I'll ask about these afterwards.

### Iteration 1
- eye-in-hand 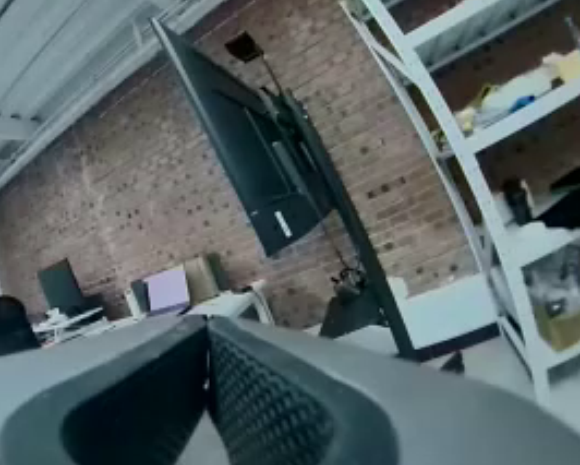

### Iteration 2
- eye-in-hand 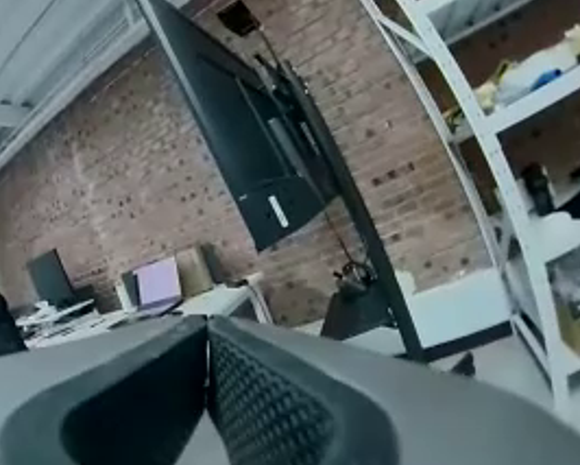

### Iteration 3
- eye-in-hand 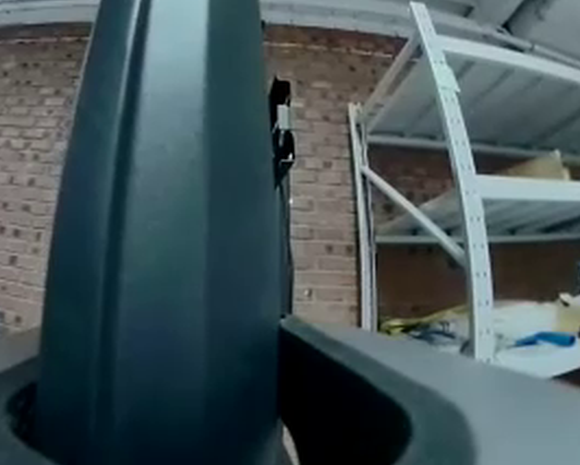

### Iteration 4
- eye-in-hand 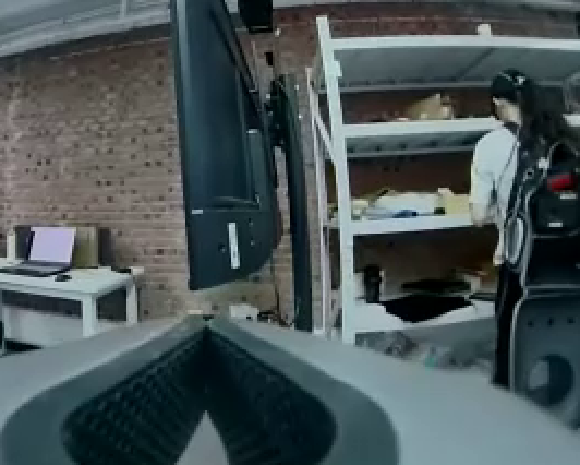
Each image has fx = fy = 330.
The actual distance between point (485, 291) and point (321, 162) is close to 118cm.
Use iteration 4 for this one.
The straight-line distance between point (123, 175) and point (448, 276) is 221cm.
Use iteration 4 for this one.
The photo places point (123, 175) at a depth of 202cm.
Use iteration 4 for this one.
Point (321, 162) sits 200cm from the camera.
